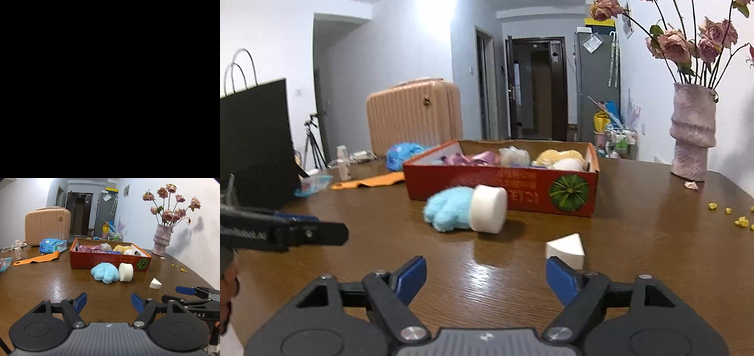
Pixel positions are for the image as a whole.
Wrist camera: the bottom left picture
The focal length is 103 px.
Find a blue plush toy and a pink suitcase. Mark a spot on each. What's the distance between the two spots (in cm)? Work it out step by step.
Blue plush toy: pixel (104, 273), depth ≈ 32.5 cm
Pink suitcase: pixel (47, 226), depth ≈ 48.9 cm
Offset across the image ≈ 44.1 cm
Depth offset = 48.9 - 32.5 = 16.4 cm
Total distance = √(offset across the image² + depth offset²) = √(44.1² + 16.4²) = 47.1 cm
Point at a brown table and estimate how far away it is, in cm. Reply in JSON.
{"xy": [41, 282], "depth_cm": 26.6}
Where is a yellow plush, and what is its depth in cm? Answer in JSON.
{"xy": [121, 248], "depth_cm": 54.2}
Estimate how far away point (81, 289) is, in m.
0.278
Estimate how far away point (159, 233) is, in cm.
67.1
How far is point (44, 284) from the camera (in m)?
0.262
